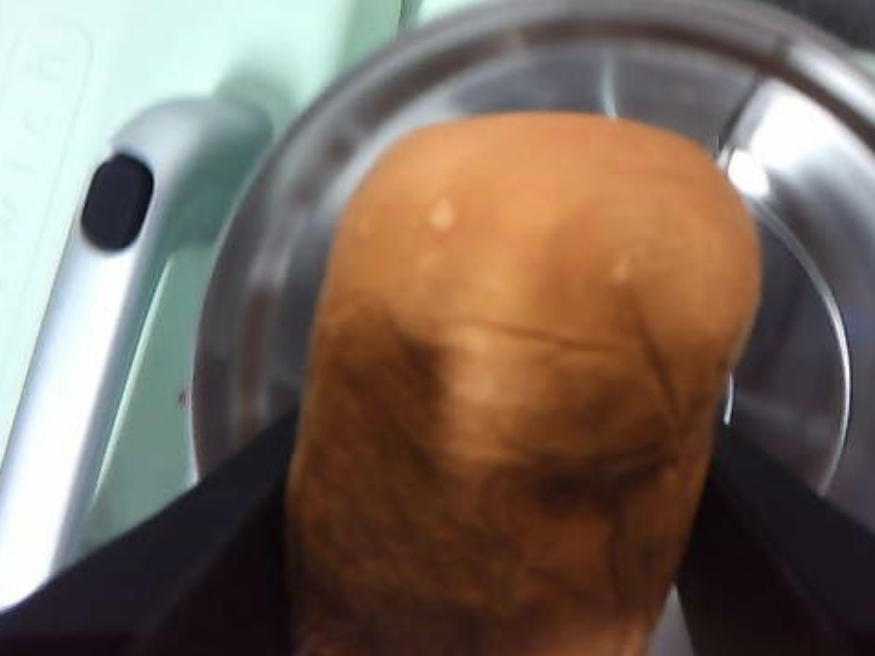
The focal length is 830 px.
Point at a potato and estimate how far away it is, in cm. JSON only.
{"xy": [519, 366], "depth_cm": 7.4}
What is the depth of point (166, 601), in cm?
7.2
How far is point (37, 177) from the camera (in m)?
0.227
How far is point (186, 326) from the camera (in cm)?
21.7
